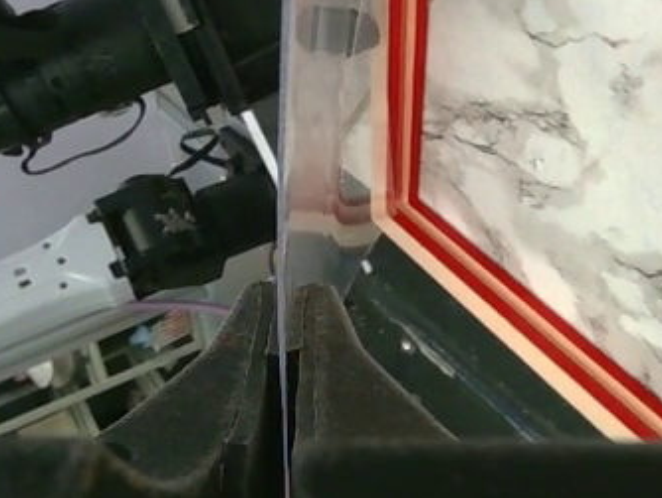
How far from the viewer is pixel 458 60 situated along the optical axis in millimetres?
386

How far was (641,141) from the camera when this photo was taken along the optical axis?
0.307 metres

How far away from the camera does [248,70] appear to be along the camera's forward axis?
0.375 metres

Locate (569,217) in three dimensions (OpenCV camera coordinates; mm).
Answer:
(110, -15, 360)

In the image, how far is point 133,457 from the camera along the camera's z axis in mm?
70

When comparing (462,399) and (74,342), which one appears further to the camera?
(74,342)

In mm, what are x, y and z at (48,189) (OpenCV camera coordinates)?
(-311, -66, 851)

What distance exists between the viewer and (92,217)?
0.580m

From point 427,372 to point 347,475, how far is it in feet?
1.692

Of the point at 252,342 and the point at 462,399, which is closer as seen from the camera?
the point at 252,342

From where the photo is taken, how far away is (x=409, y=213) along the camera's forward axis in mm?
468

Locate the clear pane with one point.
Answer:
(328,12)

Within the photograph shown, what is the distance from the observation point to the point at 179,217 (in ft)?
1.925

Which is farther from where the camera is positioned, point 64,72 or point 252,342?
point 64,72

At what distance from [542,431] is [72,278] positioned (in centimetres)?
33.5

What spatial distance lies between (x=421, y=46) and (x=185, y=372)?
13.20 inches

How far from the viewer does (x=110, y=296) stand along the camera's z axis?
0.571 m

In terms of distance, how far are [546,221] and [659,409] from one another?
0.098 m
